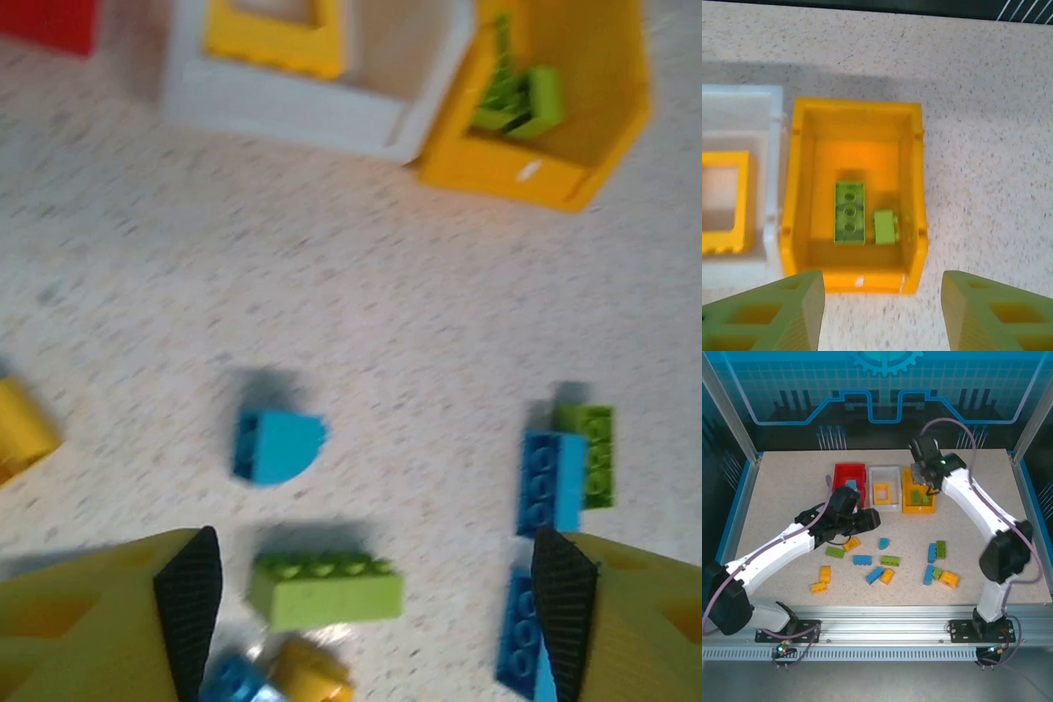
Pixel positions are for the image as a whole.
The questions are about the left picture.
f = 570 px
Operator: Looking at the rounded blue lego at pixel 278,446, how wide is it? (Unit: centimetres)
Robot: Best guess: 4.0 centimetres.
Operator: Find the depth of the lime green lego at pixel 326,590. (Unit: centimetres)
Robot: That's 24.2 centimetres.
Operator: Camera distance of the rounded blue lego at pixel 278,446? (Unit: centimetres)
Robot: 23.5 centimetres or so.
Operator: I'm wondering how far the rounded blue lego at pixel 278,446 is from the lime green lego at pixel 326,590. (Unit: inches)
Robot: Close to 2.6 inches.
